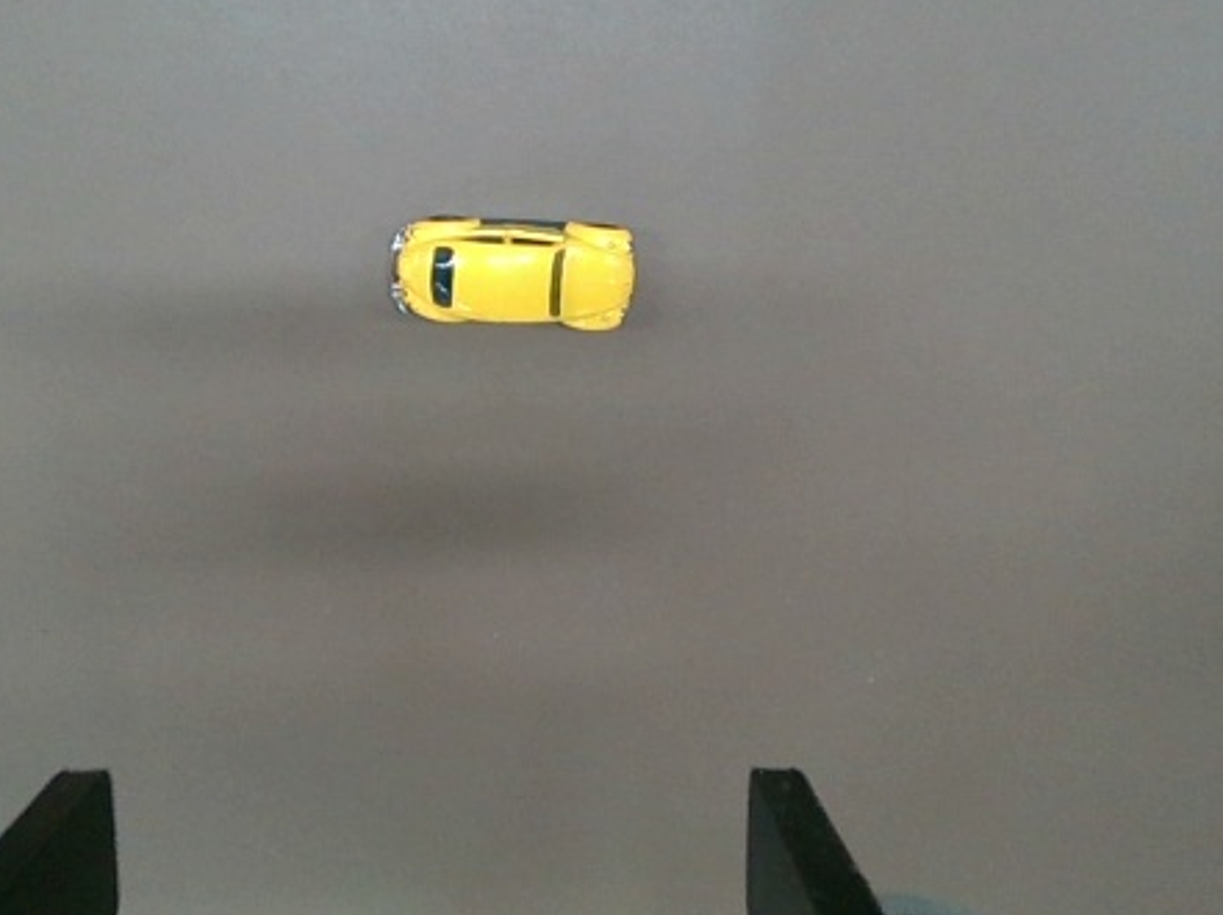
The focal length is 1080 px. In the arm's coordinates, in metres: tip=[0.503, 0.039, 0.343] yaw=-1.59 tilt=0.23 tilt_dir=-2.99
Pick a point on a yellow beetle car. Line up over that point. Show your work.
Yellow beetle car: at (458, 270)
Going straight down, the gripper lands at: (446, 299)
Error right in the picture ≈ 0.006 m
Error up in the picture ≈ 0.013 m
Picture right, in the arm's axes = (cos(yaw), sin(yaw)) = (cos(-1.59), sin(-1.59)) = (-0.019, -1.000)
Picture up, in the arm's axes = (-sin(yaw), cos(yaw)) = (1.000, -0.019)
Move = error right × picture right + error up × picture up = 0.006 × (-0.019, -1.000) + 0.013 × (1.000, -0.019) = (0.013, -0.006) m
Target = tip + move = (0.503, 0.039) + (0.013, -0.006) = (0.516, 0.033) m
Distance to move = √(0.013² + (-0.006)²) = 0.014 m
Already lined up (within 0.02 m)? 0.014 < 0.02, so yes
